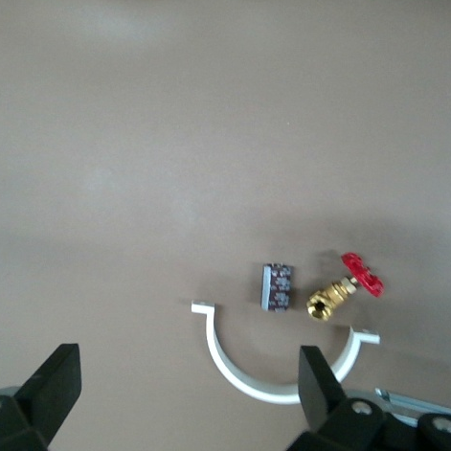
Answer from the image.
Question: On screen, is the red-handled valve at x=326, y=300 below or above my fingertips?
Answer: Above.

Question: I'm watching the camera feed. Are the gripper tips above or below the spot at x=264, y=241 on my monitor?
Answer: Below.

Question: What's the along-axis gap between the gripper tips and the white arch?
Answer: Approximately 22.3 centimetres.

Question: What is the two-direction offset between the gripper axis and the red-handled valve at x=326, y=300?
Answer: Right 12.3 centimetres / down 3.0 centimetres.

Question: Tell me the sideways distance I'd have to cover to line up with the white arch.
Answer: Right 8.4 centimetres.

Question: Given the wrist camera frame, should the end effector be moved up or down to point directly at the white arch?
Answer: Down.

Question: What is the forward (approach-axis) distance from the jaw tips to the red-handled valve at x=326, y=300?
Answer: Approximately 20.3 centimetres.

